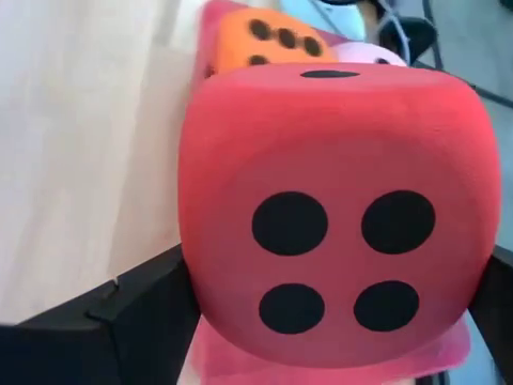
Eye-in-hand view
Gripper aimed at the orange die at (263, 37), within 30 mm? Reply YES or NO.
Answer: NO
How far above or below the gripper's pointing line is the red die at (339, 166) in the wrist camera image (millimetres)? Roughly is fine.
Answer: 35 up
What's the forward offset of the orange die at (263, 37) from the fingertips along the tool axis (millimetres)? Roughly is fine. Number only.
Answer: 143
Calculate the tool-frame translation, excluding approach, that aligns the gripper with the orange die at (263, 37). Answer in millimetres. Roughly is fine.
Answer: 35 left, 70 up
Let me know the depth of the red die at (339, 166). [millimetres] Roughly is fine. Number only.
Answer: 72
